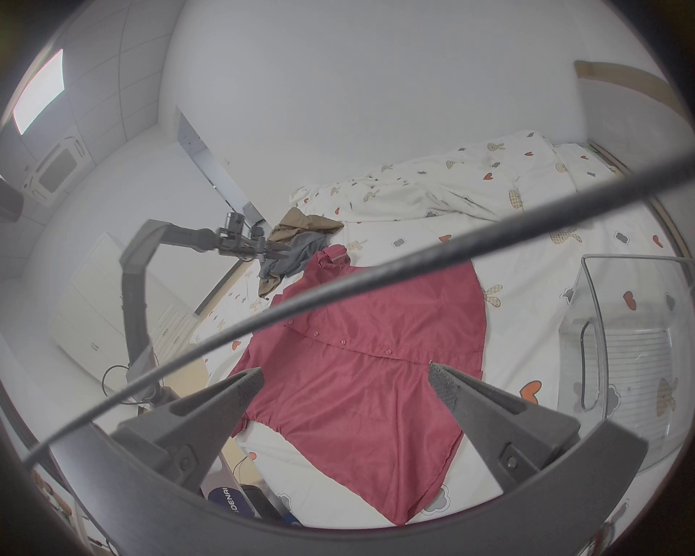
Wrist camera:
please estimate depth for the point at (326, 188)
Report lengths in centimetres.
122.6 cm.

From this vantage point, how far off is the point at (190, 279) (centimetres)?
236.3 cm.

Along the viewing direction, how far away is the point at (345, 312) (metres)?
0.448 m.

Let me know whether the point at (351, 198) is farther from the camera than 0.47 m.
Yes.

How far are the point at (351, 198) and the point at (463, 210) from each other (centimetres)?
59.5 cm.

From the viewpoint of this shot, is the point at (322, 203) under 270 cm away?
Yes.

